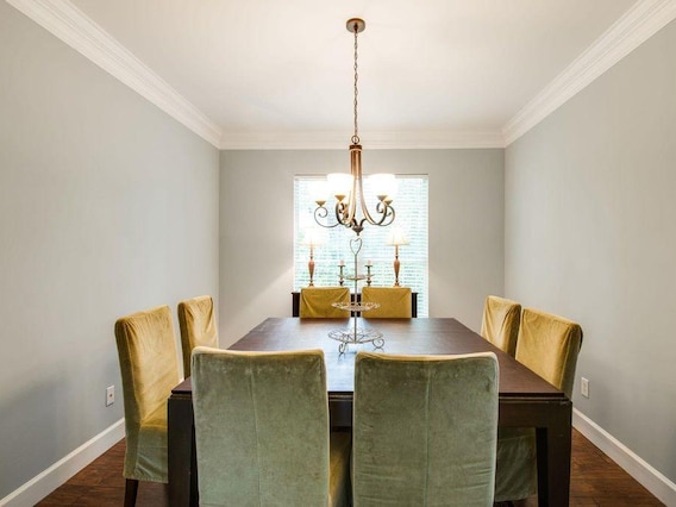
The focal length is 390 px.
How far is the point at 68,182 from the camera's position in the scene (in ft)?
7.30

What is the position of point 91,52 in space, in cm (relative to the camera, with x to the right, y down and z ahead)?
(-148, -121, 239)

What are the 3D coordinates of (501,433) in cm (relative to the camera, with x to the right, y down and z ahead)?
(70, 76, 161)

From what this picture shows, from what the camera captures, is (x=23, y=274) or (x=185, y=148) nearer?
(x=23, y=274)

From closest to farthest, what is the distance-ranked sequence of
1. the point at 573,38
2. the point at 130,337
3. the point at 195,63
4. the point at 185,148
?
the point at 130,337, the point at 573,38, the point at 195,63, the point at 185,148

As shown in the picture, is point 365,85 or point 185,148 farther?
point 185,148

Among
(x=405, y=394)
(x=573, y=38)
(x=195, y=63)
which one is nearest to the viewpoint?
(x=405, y=394)

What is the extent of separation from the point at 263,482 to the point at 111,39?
266 cm

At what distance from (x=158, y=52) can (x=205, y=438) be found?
248cm

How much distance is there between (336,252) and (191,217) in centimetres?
156

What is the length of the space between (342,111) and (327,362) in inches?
101

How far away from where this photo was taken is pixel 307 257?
4.38 meters

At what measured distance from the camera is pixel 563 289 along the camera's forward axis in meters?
2.92

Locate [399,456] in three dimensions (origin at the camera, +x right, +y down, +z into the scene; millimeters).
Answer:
(192, 631, 1197)

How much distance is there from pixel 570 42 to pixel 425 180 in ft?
6.69

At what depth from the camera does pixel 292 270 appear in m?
4.33

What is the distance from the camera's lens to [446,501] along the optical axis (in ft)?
3.96

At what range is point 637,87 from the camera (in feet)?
6.95

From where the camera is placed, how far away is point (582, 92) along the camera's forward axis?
2.67m

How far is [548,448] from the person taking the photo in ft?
4.55

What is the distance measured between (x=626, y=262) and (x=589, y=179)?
0.68 metres

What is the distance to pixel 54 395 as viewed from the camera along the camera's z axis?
2.14 meters
